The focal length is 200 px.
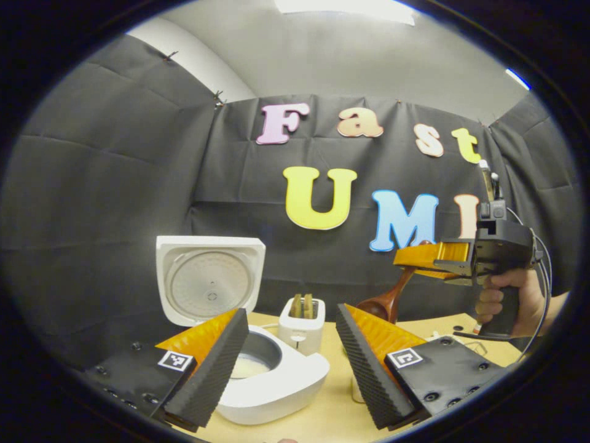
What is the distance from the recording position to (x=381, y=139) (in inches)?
33.92

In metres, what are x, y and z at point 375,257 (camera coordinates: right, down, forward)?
(0.373, 0.187, 0.840)

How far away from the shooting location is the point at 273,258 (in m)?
0.919

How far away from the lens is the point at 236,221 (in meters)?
0.946

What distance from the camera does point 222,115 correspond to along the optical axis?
3.405 ft

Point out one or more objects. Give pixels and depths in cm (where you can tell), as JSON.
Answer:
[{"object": "white chopstick holder", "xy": [301, 326], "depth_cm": 48.2}, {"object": "white rice cooker", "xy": [275, 381]}, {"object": "wooden spoon", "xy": [388, 298]}, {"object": "wooden table", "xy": [324, 412]}, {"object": "dark inner pot", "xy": [256, 360], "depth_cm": 40.3}]

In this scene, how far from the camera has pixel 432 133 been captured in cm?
78.6

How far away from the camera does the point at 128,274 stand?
57.5 cm

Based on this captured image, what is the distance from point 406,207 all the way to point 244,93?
260.8 cm

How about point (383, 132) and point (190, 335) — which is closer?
point (190, 335)

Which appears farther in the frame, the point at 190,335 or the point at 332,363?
the point at 332,363

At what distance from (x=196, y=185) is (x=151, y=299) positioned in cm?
73.8

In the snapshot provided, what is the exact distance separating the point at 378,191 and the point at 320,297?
630 mm

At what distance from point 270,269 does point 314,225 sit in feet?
1.062

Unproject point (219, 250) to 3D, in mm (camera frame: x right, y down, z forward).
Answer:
(-159, 69, 388)

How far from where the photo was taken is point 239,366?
369 mm

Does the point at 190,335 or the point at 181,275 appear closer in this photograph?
the point at 190,335

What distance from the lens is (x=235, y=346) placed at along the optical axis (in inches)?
4.00
